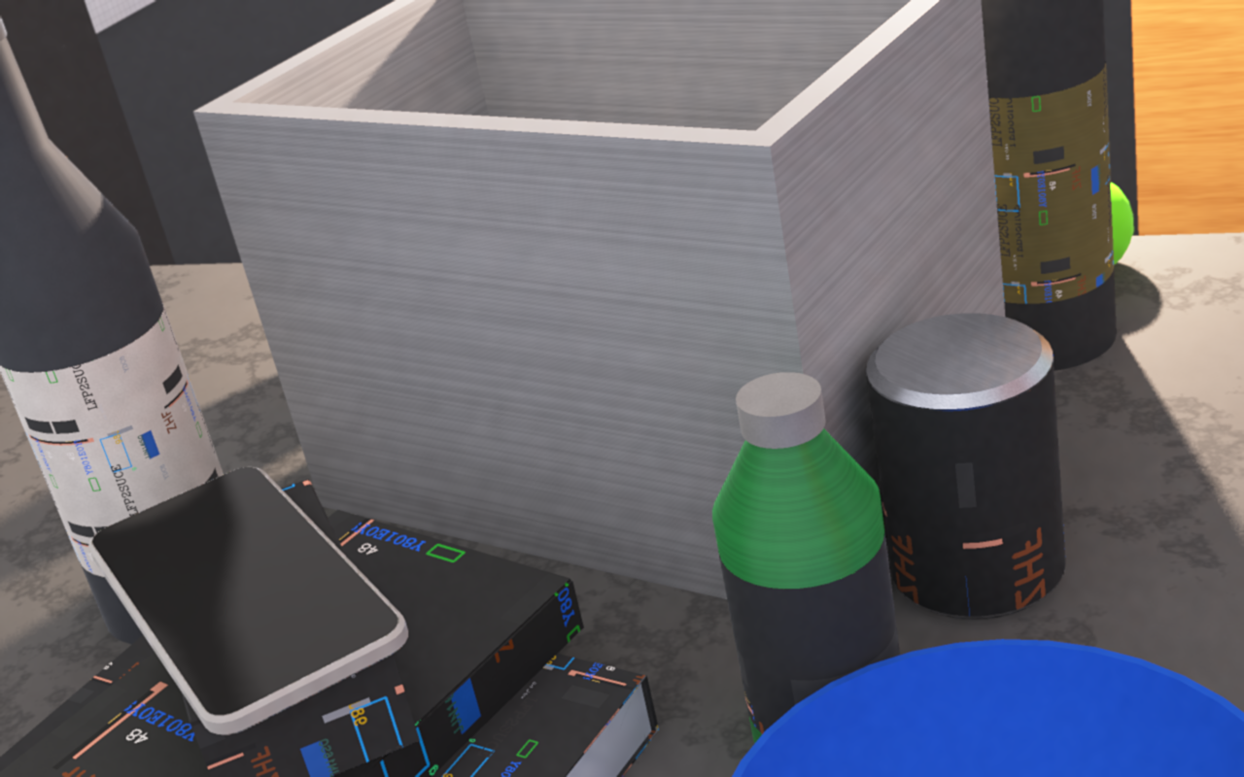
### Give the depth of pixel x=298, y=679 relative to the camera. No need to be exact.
0.57 meters

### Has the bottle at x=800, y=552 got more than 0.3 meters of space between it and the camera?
yes

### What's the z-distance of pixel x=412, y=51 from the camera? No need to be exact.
0.87 meters

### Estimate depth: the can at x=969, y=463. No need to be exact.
0.66 meters

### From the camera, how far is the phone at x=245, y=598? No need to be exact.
0.61 meters

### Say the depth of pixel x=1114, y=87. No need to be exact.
3.15 meters

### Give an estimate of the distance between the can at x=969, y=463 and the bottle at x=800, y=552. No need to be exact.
0.11 meters

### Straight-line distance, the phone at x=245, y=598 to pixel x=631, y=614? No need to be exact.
0.19 meters

